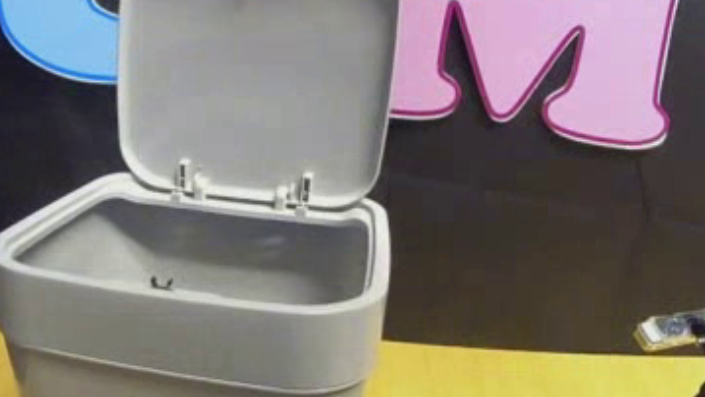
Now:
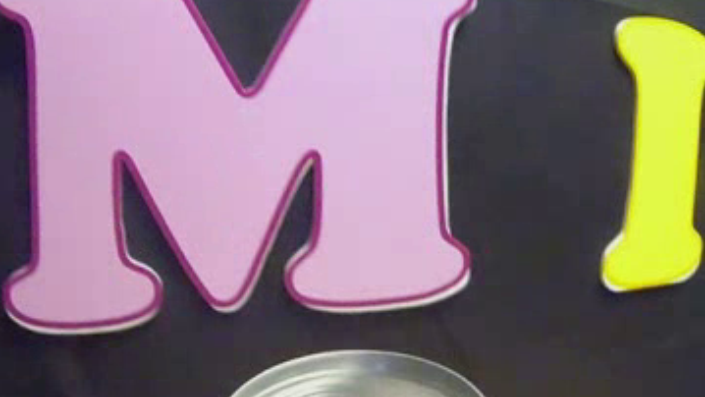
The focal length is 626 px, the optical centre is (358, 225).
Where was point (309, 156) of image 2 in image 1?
[577, 29]
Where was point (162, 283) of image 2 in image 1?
[460, 93]
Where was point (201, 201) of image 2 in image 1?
[500, 43]
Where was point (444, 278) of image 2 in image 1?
[648, 134]
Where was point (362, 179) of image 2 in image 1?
[607, 53]
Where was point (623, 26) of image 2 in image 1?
out of view
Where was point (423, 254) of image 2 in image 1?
[638, 114]
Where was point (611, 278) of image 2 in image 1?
out of view
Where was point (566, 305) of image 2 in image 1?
out of view
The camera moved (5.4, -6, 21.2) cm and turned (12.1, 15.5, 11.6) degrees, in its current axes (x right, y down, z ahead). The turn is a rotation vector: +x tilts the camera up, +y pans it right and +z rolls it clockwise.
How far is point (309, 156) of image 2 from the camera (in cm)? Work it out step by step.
Match in image 1: (577, 29)
Lens distortion: too large to triangulate
Depth by eye ≈ 43.8 cm
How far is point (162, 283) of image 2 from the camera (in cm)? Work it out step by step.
Match in image 1: (460, 93)
Lens distortion: too large to triangulate
Depth by eye ≈ 42.6 cm
